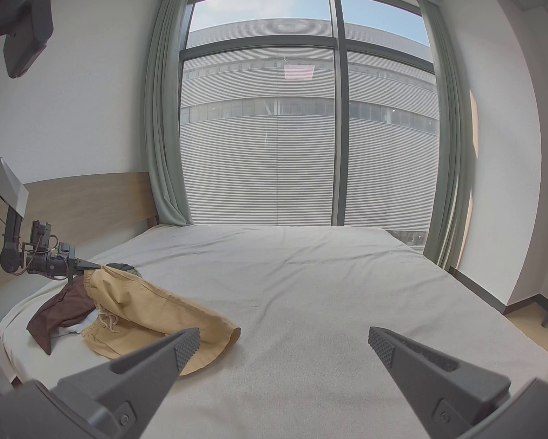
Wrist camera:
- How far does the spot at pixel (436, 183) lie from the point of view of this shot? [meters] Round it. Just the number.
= 1.3
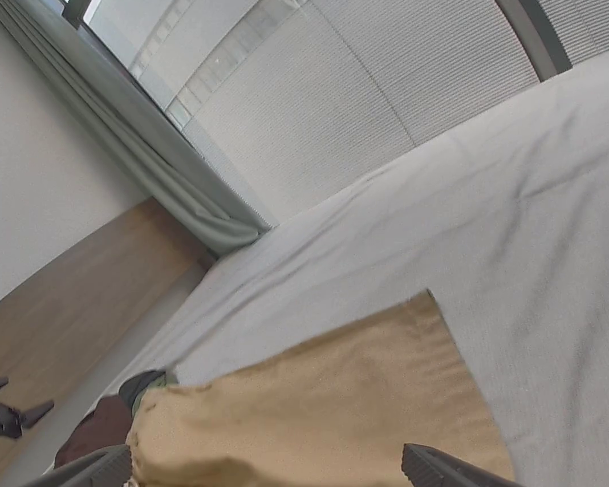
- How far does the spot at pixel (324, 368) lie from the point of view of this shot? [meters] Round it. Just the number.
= 0.3
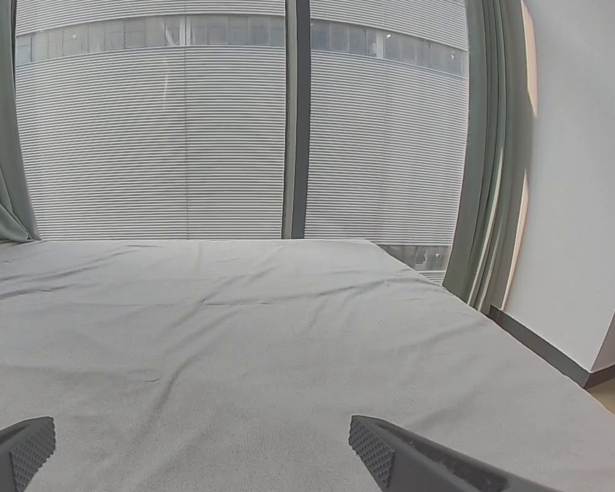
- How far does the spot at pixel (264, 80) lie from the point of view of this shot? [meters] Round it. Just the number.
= 1.5
